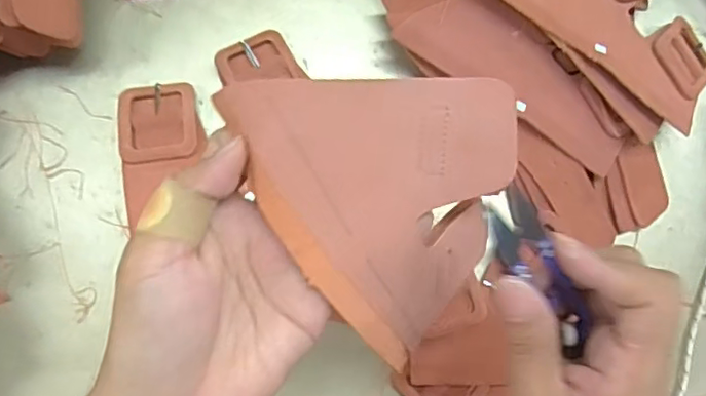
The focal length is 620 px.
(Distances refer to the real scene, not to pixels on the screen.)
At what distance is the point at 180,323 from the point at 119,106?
0.691 feet

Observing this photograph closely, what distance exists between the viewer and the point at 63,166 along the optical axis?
0.388m

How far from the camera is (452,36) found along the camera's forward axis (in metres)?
0.377

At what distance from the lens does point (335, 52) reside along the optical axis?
1.334 ft

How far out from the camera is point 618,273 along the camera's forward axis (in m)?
0.219

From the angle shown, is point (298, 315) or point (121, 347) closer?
point (121, 347)

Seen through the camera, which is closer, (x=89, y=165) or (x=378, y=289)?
(x=378, y=289)

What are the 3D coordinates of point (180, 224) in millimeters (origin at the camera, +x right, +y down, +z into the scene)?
(-63, 10, 226)

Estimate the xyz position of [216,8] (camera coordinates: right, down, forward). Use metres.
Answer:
(-0.087, -0.120, 0.405)

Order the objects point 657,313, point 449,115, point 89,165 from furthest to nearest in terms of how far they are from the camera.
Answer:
point 89,165 > point 449,115 > point 657,313

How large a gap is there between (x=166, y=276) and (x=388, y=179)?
0.089 metres

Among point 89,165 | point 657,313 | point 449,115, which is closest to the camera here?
point 657,313

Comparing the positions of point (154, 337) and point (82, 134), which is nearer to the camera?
point (154, 337)

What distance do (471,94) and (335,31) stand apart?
19.1 centimetres

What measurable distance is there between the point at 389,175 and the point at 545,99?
0.189 meters

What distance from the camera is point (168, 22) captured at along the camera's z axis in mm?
402

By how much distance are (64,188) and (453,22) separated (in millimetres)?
259

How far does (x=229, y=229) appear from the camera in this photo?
247mm

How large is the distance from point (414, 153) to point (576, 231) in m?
0.202

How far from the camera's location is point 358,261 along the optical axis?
0.242m

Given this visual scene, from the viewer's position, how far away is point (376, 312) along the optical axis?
25.4 cm

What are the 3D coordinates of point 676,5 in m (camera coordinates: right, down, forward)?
(0.225, -0.133, 0.429)

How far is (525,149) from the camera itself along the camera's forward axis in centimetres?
38.7
